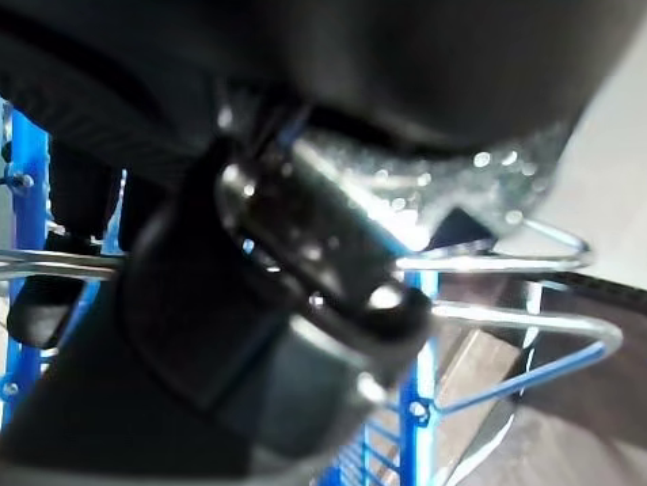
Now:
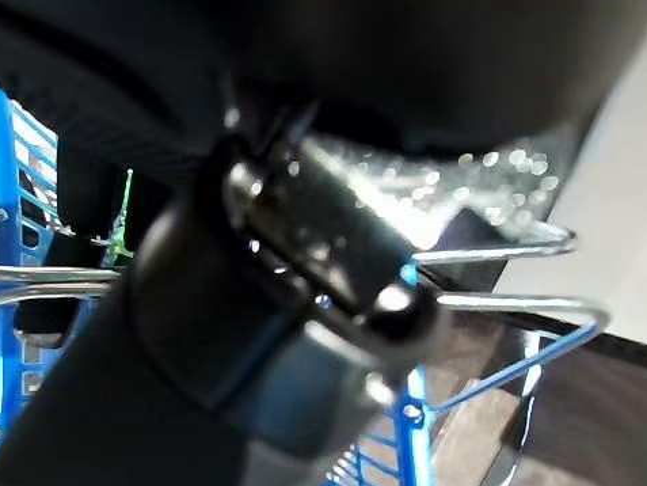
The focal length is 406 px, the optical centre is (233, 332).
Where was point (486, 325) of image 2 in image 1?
[489, 277]
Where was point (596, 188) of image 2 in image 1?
[603, 136]
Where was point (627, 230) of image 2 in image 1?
[630, 177]
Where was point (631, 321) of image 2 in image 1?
[629, 265]
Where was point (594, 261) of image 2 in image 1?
[597, 208]
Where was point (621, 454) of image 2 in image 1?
[616, 400]
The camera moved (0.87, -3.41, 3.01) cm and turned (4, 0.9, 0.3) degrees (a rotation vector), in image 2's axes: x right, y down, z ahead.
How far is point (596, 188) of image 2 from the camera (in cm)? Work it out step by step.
In image 1: (603, 136)
Lens distortion: small
Without the rotation = (603, 136) rotated by (-4, -0.9, -0.3) degrees = (580, 170)
Parallax in y = 170 - 188 = -18 px
Pixels from centre = 170 - 332 = -162 px
Depth = (focal length * move down - pixels from centre * move ahead) / parallax = (406 * (-3.41) - (-162) * 3.01) / (-18) = (-1384.46 - (-487.62)) / (-18) = -896.84 / (-18) = 49.8 cm
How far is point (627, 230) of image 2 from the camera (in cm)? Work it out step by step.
In image 1: (630, 177)
Lens distortion: too large to triangulate
Estimated depth ~ 45.8 cm
